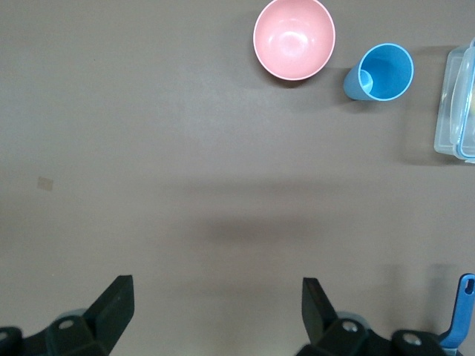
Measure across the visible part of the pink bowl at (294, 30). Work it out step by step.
Actual size ≈ 13.6 cm
Opposite edges: (253, 40), (335, 40)
Size in the image = 335 - 253 = 82 px
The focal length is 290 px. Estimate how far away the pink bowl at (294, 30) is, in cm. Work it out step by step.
Distance from the camera = focal length × actual size / size in the image = 290 × 13.6 / 82 = 48.1 cm
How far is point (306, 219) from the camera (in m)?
0.573
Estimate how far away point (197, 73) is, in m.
0.532
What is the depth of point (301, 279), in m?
0.593
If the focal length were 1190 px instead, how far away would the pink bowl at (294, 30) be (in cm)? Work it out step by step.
Distance from the camera = focal length × actual size / size in the image = 1190 × 13.6 / 82 = 197.4 cm
